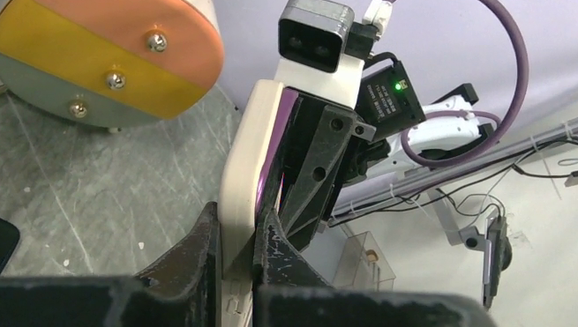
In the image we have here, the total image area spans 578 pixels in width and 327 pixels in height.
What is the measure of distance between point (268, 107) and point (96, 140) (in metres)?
0.452

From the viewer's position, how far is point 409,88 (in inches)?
12.20

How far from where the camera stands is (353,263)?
1006 mm

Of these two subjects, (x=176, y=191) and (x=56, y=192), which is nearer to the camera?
(x=56, y=192)

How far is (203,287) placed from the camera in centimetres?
7.1

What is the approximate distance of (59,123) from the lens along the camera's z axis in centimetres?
47.8

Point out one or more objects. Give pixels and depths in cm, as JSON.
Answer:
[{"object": "case", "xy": [250, 156], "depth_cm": 13.2}]

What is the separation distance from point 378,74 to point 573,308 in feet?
4.686

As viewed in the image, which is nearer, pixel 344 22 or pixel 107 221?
pixel 344 22

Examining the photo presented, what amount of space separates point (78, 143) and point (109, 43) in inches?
7.17

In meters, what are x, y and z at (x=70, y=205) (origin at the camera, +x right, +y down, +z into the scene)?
(-0.269, 0.052, 0.446)

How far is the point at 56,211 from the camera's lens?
0.429 m

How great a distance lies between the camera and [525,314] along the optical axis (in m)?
1.364

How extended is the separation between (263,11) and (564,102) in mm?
644

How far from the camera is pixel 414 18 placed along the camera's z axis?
2.449 ft

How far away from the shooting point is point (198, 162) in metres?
0.679

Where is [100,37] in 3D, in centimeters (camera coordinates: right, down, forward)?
(-18.6, -12.5, 36.1)

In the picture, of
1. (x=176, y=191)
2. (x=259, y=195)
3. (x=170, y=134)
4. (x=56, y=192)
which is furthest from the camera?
(x=170, y=134)
